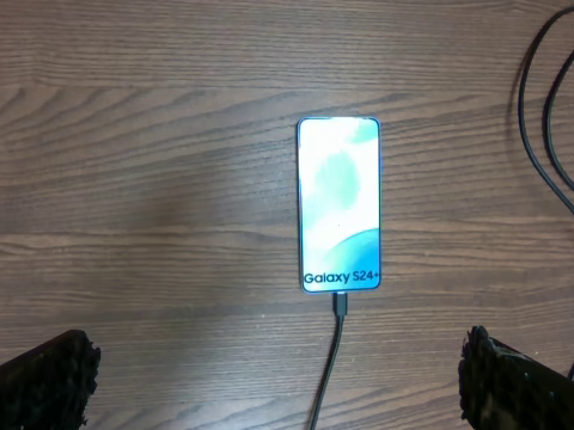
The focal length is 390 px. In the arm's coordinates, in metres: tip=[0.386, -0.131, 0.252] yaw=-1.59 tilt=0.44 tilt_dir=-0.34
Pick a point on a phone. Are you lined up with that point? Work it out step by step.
Phone: pixel (339, 141)
Where the gripper would land: (239, 242)
Error right in the image: about 0.087 m
Error up in the image: about 0.091 m
Image right, in the arm's axes = (cos(yaw), sin(yaw)) = (cos(-1.59), sin(-1.59)) = (-0.019, -1.000)
Image up, in the arm's axes = (-sin(yaw), cos(yaw)) = (1.000, -0.019)
Move = error right * image right + error up * image up = 0.087 * (-0.019, -1.000) + 0.091 * (1.000, -0.019) = (0.089, -0.089) m
New position = tip + move = (0.386, -0.131) + (0.089, -0.089) = (0.475, -0.220) m
Distance to move = sqrt(0.089^2 + (-0.089)^2) = 0.126 m
Lined up (within 0.02 m)? 0.126 >= 0.02, so no
